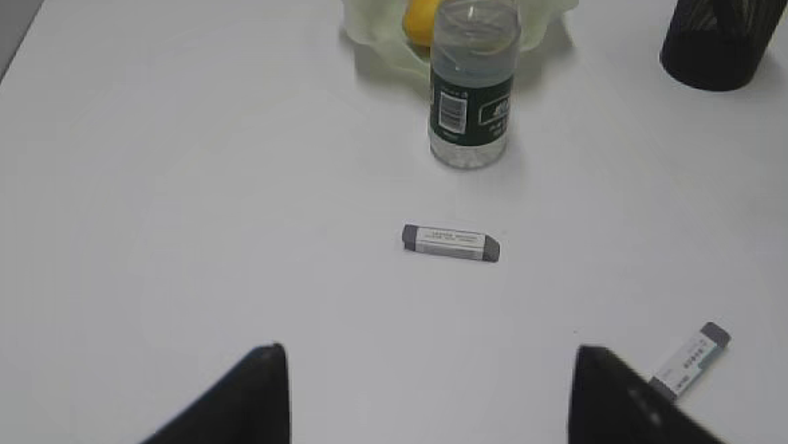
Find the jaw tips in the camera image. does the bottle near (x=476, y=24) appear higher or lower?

higher

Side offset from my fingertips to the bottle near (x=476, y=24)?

right 3.4 centimeters

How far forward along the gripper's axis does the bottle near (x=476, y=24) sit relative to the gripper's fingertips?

32.7 centimeters

